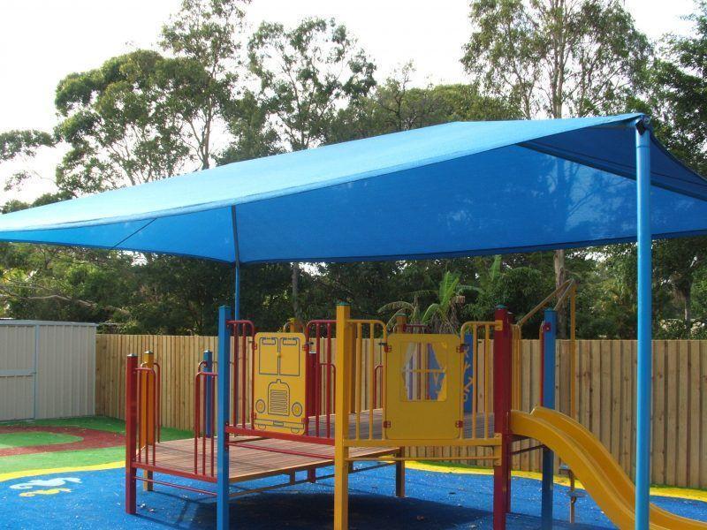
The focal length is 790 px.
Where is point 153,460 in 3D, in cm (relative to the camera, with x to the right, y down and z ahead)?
(-185, 181, 731)

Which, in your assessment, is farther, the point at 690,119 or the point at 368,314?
the point at 368,314

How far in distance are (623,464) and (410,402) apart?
170 inches

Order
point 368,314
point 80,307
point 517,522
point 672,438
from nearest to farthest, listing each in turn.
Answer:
point 517,522 → point 672,438 → point 368,314 → point 80,307

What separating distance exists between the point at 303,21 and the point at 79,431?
17012mm

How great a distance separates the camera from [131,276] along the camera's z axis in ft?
83.5

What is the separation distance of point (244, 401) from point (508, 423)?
2173 millimetres

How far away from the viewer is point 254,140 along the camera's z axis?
24344mm

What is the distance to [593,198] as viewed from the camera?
23.3 ft

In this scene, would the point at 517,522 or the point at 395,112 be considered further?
the point at 395,112

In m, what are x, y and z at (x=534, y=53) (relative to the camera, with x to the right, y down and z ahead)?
(5.34, -6.25, 23.33)

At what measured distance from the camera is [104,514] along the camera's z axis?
282 inches

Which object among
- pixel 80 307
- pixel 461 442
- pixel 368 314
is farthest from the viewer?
pixel 80 307

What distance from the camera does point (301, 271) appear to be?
2470 centimetres

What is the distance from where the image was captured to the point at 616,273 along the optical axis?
66.4 feet

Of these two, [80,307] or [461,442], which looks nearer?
[461,442]

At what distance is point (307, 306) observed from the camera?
24.1m

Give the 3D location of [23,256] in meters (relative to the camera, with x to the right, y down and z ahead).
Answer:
(-11.65, -0.30, 27.88)

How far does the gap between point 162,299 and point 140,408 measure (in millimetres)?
17957

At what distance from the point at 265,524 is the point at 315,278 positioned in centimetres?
1786

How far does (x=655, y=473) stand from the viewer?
8.67m

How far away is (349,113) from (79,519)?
19976 mm

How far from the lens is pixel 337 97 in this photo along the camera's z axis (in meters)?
25.9
